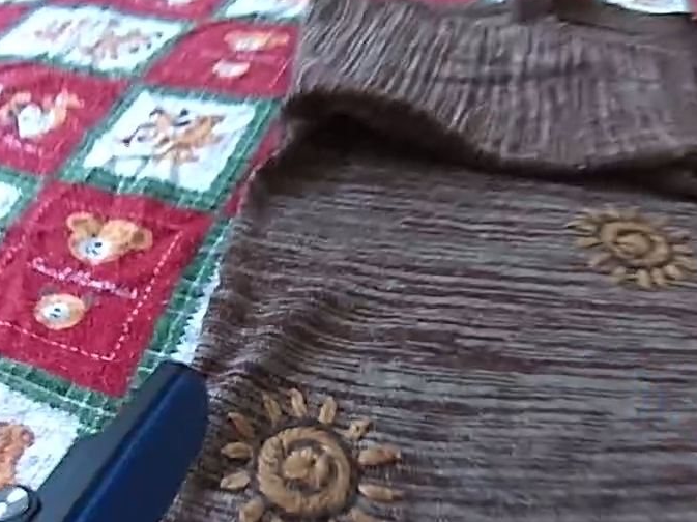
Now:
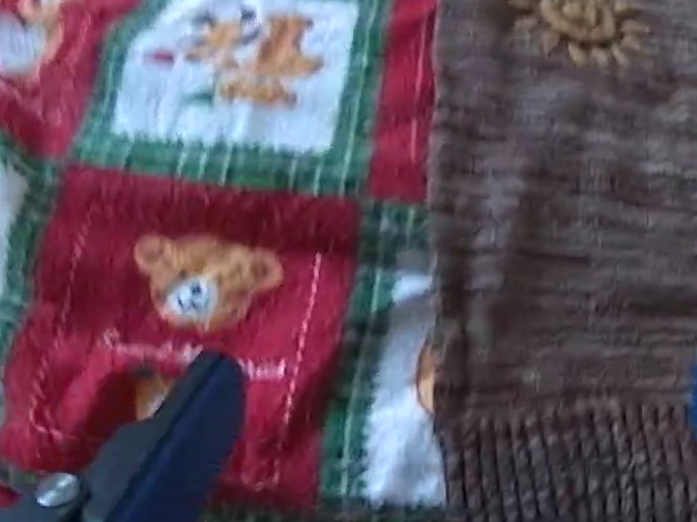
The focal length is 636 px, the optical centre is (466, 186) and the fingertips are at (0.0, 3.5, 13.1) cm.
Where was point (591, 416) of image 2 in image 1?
out of view
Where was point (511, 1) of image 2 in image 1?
[223, 449]
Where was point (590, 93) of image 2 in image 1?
out of view
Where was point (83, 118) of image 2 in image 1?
out of view
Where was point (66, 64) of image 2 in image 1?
out of view
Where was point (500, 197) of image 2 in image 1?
out of view
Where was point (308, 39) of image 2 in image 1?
[24, 460]
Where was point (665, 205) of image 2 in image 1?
out of view
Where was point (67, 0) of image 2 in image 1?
out of view
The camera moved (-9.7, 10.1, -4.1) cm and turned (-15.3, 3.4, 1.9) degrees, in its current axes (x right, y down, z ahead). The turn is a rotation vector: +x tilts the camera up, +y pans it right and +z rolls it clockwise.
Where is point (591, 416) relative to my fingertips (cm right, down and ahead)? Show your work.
Match in image 1: out of view, so can't triangulate
Depth ≈ 15.2 cm
Right of the camera ≈ 3.2 cm
Down from the camera ≈ 5.9 cm
Offset = (right, down, depth) - fingertips = (3.2, 5.9, 15.2) - (0.0, 3.5, 13.1) = (3.2, 2.4, 2.1) cm
Would closing now pinch that exact spot? no
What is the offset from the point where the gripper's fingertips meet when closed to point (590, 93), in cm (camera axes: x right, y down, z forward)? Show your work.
Match in image 1: out of view, so can't triangulate
Depth ≈ 20.3 cm
Right of the camera = (x - centre x) × depth / focal length = (590 - 466) × 20.3 / 636 = 4.0 cm
Down from the camera = (y - centre y) × depth / focal length = (93 - 186) × 20.3 / 636 = -3.0 cm
Offset = (right, down, depth) - fingertips = (4.0, -3.0, 20.3) - (0.0, 3.5, 13.1) = (4.0, -6.5, 7.2) cm
Would closing now pinch that exact spot? no
